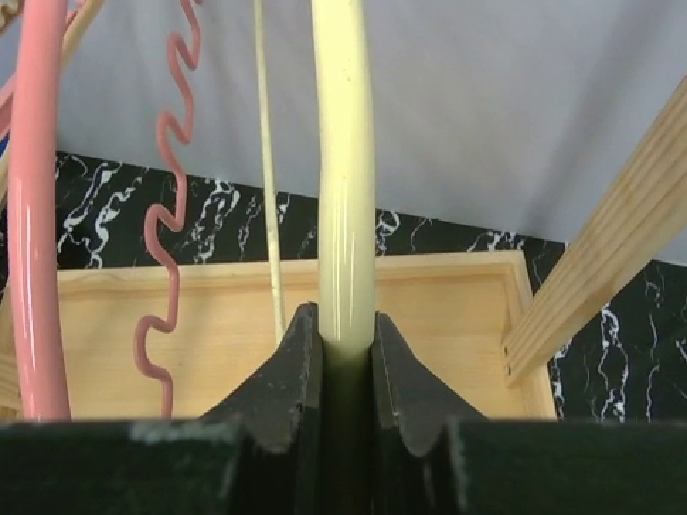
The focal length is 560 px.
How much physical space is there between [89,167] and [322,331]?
2.348 ft

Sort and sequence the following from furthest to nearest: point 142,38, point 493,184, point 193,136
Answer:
point 193,136 > point 493,184 > point 142,38

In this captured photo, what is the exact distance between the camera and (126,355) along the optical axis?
0.61m

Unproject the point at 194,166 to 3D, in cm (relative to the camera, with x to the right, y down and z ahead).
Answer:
(-18.8, -11.6, 70.6)

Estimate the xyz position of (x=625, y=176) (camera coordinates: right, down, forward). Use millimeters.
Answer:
(159, -46, 307)

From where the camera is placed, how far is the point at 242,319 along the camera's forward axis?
2.063 feet

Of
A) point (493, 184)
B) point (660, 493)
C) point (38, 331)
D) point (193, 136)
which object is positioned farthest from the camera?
point (193, 136)

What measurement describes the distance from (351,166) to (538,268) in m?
0.58

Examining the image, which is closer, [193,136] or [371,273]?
[371,273]

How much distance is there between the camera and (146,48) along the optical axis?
0.53m

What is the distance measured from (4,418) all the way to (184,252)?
25.2 cm

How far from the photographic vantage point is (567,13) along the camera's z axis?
15.56 inches

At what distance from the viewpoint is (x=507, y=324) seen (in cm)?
61.3

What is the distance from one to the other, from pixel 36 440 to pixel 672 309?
2.338 feet

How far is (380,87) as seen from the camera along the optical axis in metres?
0.50

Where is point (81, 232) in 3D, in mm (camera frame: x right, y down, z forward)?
(-325, -31, 693)

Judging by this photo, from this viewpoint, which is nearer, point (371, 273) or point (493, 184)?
point (371, 273)

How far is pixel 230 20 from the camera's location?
0.47m

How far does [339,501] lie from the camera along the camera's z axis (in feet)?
0.34

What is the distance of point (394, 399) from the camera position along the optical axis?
85 mm

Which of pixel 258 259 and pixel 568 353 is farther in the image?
pixel 258 259

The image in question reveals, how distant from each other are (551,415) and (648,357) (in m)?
0.16

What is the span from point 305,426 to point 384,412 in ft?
0.04
